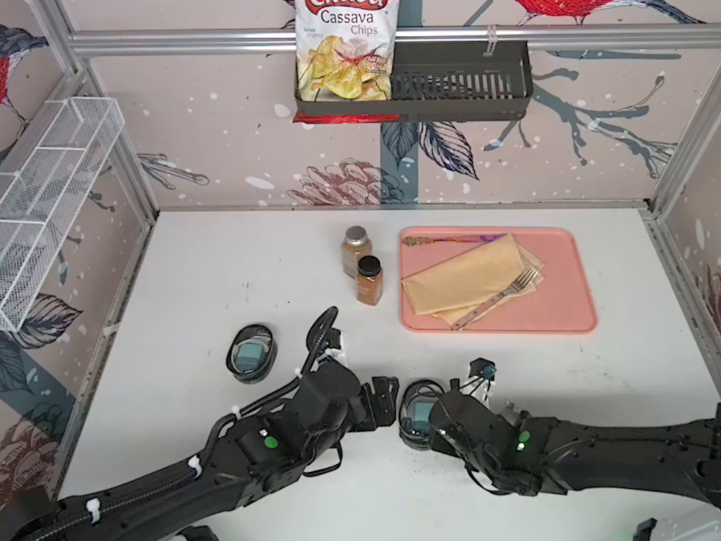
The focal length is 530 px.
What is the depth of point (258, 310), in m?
1.068
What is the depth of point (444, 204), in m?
1.262
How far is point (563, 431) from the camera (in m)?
0.615
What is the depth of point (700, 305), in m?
1.114
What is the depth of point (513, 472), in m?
0.627
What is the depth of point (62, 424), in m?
0.946
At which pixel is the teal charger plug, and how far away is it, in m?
(249, 356), 0.957 m
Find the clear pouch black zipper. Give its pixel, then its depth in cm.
(251, 353), 96.9 cm
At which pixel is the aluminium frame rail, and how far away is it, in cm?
(81, 40), 93.9 cm
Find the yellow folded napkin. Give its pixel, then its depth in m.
(456, 278), 1.092 m
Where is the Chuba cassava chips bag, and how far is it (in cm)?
(345, 12), 83.9 cm
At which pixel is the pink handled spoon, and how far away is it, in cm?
(417, 241), 116.0 cm
